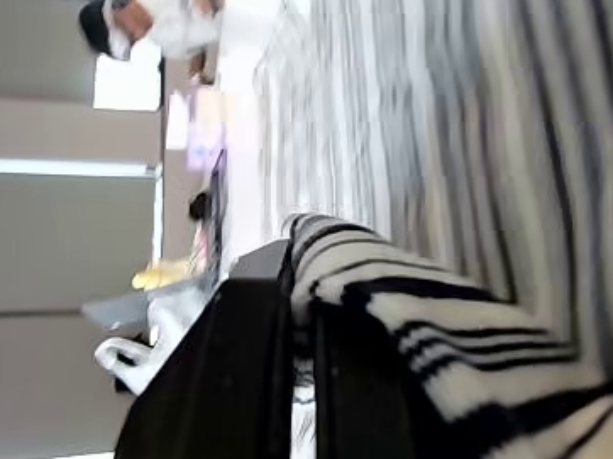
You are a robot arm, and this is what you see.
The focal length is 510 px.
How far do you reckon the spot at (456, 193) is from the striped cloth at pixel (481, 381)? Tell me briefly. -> It comes to 7.6 centimeters.
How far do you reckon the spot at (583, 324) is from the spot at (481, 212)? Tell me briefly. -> It comes to 4.3 centimeters.
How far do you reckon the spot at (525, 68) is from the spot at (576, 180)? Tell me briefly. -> It comes to 3.1 centimeters.
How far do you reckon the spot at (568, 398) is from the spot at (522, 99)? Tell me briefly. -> It comes to 7.0 centimeters.
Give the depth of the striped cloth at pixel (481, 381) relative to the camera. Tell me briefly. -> 7.4 centimeters.
